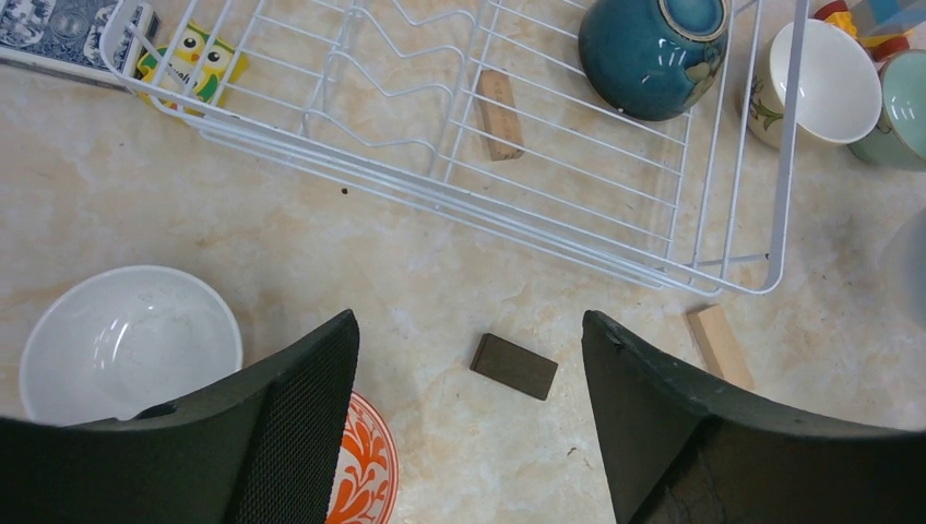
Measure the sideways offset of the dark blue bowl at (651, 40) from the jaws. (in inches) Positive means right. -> 5.2
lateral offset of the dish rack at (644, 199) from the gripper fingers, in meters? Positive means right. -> 0.153
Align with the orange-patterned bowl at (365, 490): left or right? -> left
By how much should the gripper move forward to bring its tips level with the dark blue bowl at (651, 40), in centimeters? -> 26.6
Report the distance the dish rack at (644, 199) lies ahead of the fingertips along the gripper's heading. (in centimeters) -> 23.0
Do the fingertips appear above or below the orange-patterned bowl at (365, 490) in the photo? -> above
